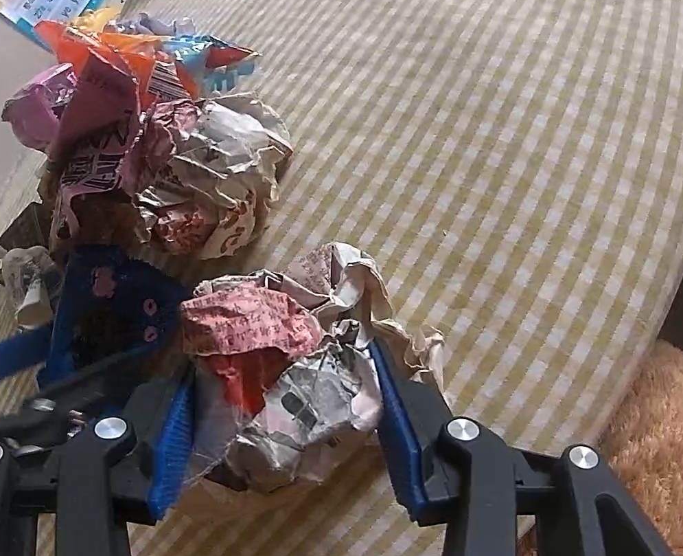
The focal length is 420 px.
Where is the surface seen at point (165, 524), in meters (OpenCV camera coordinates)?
(-0.077, 0.118, 0.161)

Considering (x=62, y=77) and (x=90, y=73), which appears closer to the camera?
(x=90, y=73)

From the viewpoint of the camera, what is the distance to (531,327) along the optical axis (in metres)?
0.13

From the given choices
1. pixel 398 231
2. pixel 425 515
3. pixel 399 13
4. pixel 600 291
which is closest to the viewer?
pixel 425 515

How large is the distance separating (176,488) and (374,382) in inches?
2.11

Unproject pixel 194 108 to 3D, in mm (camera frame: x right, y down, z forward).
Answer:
(-59, -69, 154)

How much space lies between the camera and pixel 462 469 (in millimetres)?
73

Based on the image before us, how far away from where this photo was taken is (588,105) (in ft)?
0.47

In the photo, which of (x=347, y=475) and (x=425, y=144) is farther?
(x=425, y=144)

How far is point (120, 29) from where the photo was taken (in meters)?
0.22

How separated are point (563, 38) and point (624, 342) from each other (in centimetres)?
13.6

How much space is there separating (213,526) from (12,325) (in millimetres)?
242

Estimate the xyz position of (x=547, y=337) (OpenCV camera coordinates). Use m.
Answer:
(0.069, 0.021, 0.129)

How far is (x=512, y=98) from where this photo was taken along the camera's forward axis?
0.16 m

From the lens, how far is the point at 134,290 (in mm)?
167

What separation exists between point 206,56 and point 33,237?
198mm

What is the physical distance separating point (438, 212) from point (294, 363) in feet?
0.29

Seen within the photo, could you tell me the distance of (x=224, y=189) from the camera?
0.15 m

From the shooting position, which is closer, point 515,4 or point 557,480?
point 557,480

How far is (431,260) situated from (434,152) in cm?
4.7

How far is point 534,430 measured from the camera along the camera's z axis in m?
0.12

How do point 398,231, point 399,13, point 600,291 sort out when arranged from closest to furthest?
point 600,291
point 398,231
point 399,13

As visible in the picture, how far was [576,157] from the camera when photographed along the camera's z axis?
0.459ft
